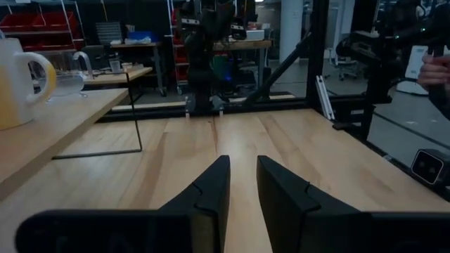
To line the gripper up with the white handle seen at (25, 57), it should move 255 mm left and 44 mm up.
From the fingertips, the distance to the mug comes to 321 mm.
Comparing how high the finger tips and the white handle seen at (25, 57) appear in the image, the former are lower.
